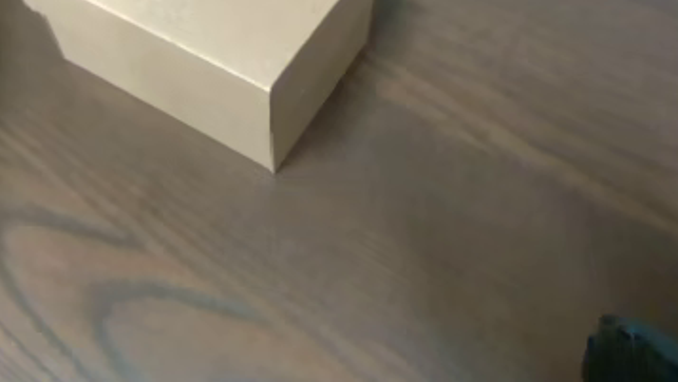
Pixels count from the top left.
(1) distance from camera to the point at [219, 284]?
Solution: approximately 15.0 inches
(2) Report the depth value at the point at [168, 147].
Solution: approximately 16.5 inches
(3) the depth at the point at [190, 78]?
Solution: approximately 14.2 inches
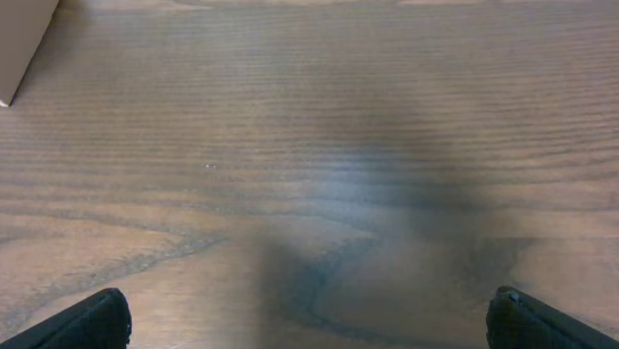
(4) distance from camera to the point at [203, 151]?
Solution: approximately 8.5 inches
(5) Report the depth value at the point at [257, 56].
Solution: approximately 9.9 inches
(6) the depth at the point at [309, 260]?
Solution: approximately 7.3 inches
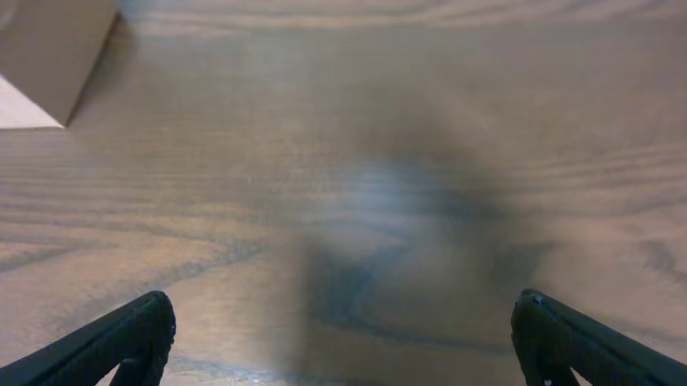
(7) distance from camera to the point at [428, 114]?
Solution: approximately 9.2 inches
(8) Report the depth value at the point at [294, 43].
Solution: approximately 10.7 inches
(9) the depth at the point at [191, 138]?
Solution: approximately 9.2 inches
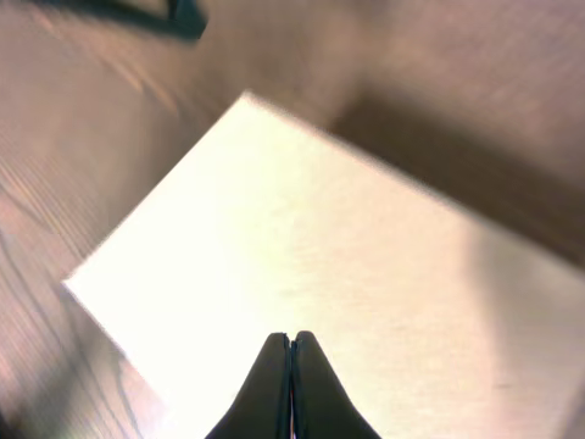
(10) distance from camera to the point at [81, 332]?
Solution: approximately 15.1 inches
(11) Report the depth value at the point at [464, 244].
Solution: approximately 6.4 inches
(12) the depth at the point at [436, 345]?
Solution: approximately 6.3 inches
